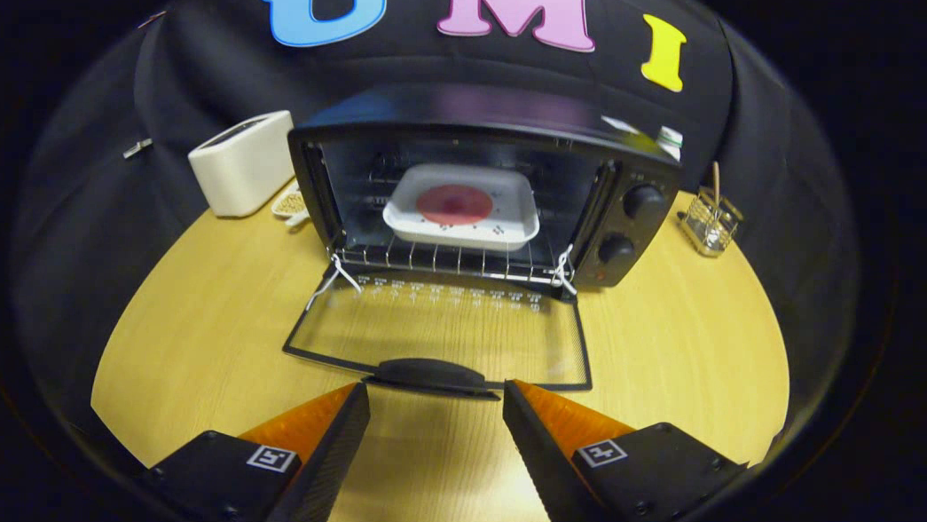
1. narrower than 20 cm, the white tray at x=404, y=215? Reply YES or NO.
YES
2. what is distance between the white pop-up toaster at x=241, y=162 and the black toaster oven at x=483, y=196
approximately 36.5 cm
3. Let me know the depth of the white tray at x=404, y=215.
approximately 26.5 cm
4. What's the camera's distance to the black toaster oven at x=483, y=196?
approximately 28.6 cm
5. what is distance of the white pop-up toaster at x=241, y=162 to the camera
approximately 34.1 cm
